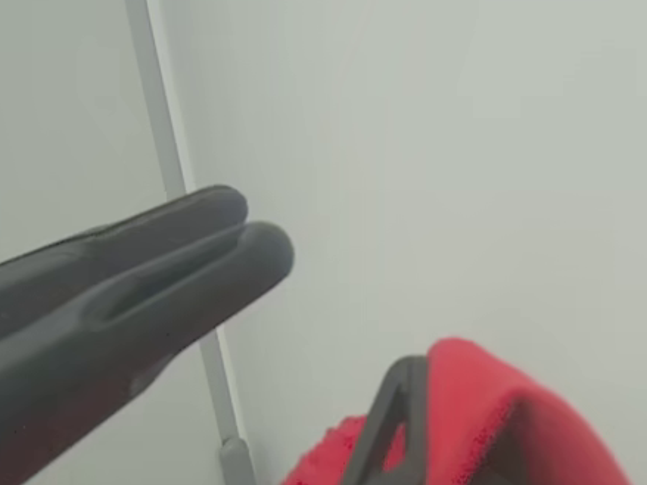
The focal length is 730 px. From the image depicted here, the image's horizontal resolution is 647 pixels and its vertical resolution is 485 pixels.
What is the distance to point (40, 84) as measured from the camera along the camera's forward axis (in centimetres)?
81.2

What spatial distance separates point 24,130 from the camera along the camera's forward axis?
79.9cm

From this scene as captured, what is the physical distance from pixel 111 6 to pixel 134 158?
167mm

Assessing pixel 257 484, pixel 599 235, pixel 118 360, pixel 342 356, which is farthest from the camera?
pixel 257 484

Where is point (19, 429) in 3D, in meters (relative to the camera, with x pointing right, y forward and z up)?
(-0.046, 0.117, -0.029)

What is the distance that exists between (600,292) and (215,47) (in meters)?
0.511

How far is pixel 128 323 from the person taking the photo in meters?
0.134

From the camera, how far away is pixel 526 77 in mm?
606

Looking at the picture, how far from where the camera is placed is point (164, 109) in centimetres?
91.0

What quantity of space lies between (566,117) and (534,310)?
0.177 metres

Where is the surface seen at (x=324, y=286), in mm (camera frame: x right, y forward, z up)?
(3, 833, -50)

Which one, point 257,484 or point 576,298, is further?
point 257,484

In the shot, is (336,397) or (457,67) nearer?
(457,67)

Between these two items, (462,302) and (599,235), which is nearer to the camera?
(599,235)

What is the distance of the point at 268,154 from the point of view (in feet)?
2.766

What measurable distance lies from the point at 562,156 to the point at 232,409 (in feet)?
1.902

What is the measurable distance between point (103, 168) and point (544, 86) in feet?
1.648

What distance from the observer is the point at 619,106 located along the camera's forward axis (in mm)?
555

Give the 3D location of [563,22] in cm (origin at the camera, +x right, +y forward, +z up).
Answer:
(19.1, 57.3, 17.5)

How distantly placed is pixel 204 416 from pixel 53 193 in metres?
0.329

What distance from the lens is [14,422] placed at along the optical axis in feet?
0.383

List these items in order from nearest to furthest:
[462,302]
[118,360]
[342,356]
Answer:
[118,360]
[462,302]
[342,356]

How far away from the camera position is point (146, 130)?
89.8 cm
